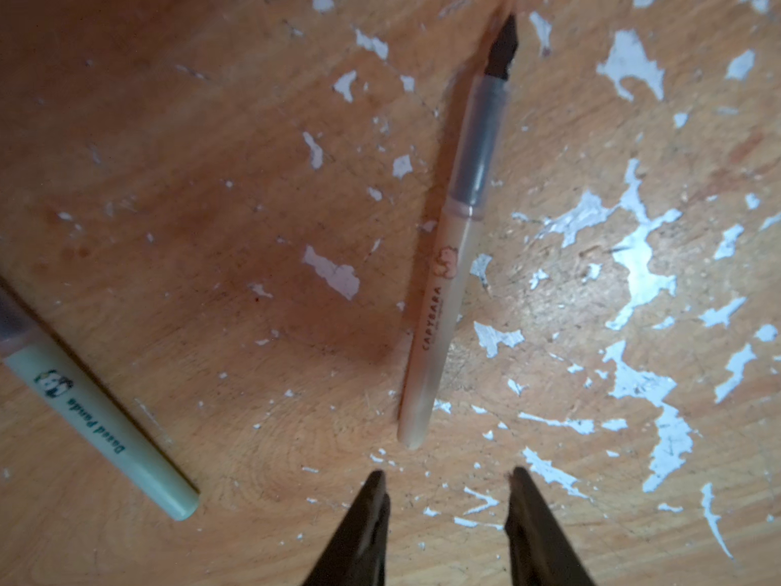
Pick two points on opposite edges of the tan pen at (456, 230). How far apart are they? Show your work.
Real span ≈ 1.1 cm
Edges: (438, 226), (479, 235)
Span in pixels = √((479 − 438)² + (235 − 226)²) = 42 px
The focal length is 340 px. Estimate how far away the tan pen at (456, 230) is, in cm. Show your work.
Distance from the camera = focal length × real span / span in pixels = 340 × 1.1 / 42 = 8.9 cm
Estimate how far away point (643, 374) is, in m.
0.120
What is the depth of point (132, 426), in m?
0.128
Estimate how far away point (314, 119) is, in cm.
9.1
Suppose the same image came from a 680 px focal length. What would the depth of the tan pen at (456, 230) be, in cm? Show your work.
Distance from the camera = focal length × real span / span in pixels = 680 × 1.1 / 42 = 17.8 cm
